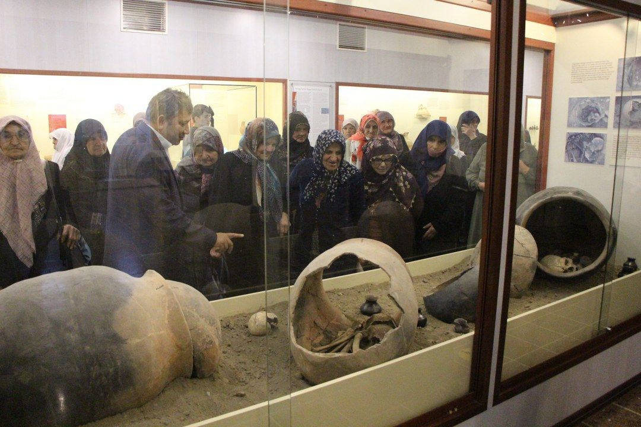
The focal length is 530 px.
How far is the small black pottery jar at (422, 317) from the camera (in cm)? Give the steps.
Endpoints: (421, 308), (420, 327)
Physical span: about 10.6 cm
Span in the image = sqrt((421 - 420)^2 + (327 - 308)^2) = 19 px
Distance from the camera = focal length * physical span / span in the image = 530 * 10.6 / 19 = 295.7 cm
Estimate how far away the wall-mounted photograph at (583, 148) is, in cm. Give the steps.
Endpoints: (565, 148), (606, 148)
Physical span: about 26.4 cm
Span in the image = 606 - 565 = 41 px
Distance from the camera = focal length * physical span / span in the image = 530 * 26.4 / 41 = 341.3 cm
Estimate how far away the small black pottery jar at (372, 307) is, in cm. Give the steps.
Endpoints: (359, 309), (382, 309)
Physical span: about 12.1 cm
Span in the image = 382 - 359 = 23 px
Distance from the camera = focal length * physical span / span in the image = 530 * 12.1 / 23 = 278.8 cm
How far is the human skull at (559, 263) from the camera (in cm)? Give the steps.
Endpoints: (540, 260), (579, 268)
Physical span: about 26.8 cm
Span in the image = sqrt((579 - 540)^2 + (268 - 260)^2) = 40 px
Distance from the camera = focal length * physical span / span in the image = 530 * 26.8 / 40 = 355.1 cm
